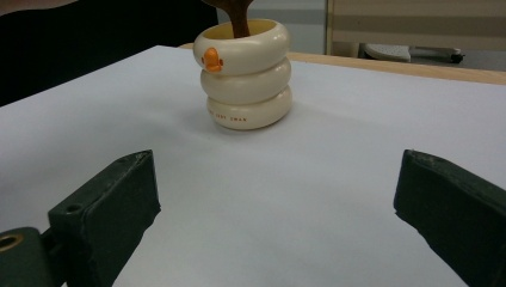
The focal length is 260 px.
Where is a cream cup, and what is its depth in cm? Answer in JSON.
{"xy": [239, 116], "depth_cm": 27.9}
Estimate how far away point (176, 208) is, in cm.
21.6
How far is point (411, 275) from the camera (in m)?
0.152
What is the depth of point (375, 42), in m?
1.331
